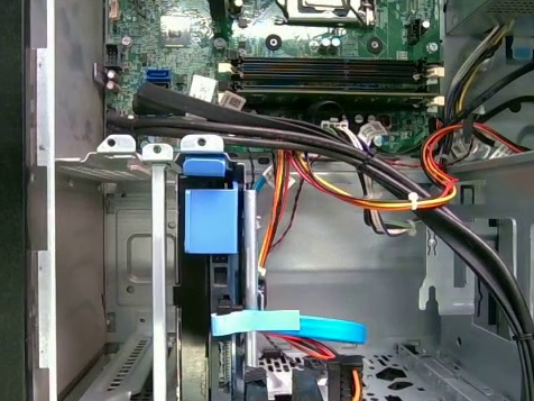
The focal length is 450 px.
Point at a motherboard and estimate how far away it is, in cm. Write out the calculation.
Location: (315, 27)
Endpoints: (106, 44), (439, 44)
Apparent size = 439 - 106 = 333 px
True size: about 24.2 cm
Distance = focal length * true size / apparent size = 450 * 24.2 / 333 = 32.7 cm
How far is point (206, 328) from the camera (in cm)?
18.5
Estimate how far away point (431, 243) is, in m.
0.29
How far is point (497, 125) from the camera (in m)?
0.34
